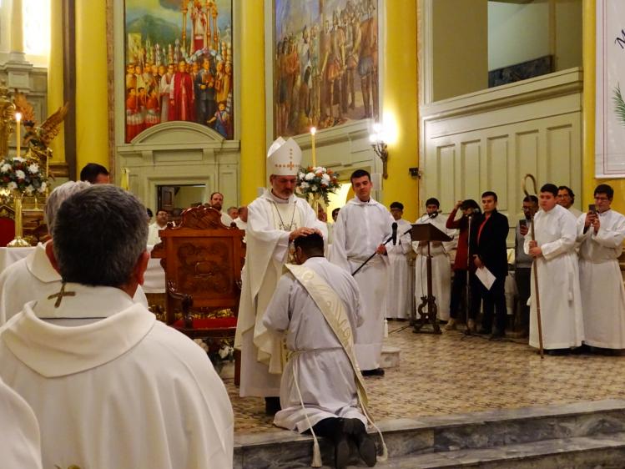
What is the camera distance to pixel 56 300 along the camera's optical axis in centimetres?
173

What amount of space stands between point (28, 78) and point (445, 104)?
8.63m

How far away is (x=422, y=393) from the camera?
6390 millimetres

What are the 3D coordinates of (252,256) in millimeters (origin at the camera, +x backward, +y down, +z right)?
(-5926, 153, -416)

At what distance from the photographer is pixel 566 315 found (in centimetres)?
851

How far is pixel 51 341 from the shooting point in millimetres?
1663

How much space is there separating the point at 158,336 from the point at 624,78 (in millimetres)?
8094

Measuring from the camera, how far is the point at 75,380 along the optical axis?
1673 mm

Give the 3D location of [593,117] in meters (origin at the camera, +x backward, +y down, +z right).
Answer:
(-9.08, -1.24, 2.98)

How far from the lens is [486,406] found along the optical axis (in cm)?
585

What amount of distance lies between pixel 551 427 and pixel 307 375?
5.61ft

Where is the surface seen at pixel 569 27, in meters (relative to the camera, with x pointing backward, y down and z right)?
(-14.86, -3.60, 4.46)

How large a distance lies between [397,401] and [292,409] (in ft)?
4.05

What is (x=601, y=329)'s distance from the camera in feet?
28.0

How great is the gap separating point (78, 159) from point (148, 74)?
7.51 ft

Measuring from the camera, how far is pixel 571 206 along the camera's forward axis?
9.59 m

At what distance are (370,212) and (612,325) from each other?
2789 mm

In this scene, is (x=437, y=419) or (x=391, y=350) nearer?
(x=437, y=419)

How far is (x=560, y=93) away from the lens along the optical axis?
34.4 ft

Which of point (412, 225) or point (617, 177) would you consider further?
point (412, 225)

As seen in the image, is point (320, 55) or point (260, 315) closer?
point (260, 315)

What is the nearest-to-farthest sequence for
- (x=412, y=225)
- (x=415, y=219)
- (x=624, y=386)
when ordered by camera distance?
1. (x=624, y=386)
2. (x=412, y=225)
3. (x=415, y=219)

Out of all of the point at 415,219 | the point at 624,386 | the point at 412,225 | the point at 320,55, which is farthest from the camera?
the point at 320,55
